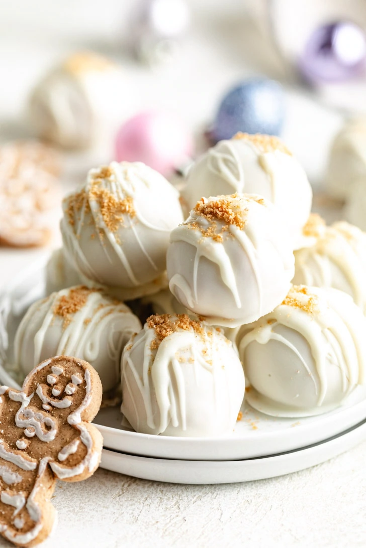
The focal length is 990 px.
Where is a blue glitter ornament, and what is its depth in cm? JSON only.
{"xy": [250, 109], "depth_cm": 41.1}
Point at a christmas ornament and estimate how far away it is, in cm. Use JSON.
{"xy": [154, 141], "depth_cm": 39.9}
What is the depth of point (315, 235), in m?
0.281
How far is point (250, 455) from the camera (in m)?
0.244
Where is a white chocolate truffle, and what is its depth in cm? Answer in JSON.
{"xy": [121, 226], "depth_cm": 26.3}
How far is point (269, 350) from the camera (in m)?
0.254
